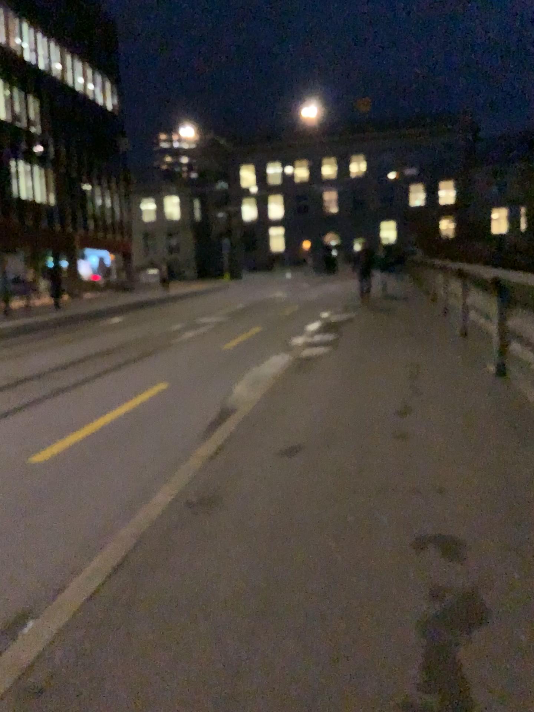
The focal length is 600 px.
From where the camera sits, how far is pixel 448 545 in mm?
2875

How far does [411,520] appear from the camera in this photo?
10.4ft

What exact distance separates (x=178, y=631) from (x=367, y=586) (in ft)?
2.67

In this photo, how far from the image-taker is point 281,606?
249cm

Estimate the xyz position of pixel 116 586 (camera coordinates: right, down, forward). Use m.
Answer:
(-0.68, 1.09, 2.75)

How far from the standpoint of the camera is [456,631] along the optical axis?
7.28ft

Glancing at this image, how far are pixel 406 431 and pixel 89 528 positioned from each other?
250 cm

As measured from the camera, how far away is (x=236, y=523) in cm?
333

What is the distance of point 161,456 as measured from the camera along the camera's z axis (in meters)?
4.77

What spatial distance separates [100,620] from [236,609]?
0.57 m

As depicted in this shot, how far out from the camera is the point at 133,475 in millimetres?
4402

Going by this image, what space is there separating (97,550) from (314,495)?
4.22 ft

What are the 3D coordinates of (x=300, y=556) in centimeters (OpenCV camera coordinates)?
(17, 100, 290)

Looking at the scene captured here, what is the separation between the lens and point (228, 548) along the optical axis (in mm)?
3039

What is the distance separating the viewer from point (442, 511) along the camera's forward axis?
324 centimetres

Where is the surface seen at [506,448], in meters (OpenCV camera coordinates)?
(1.64, 0.68, 4.11)

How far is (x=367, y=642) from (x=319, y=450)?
2.30 metres
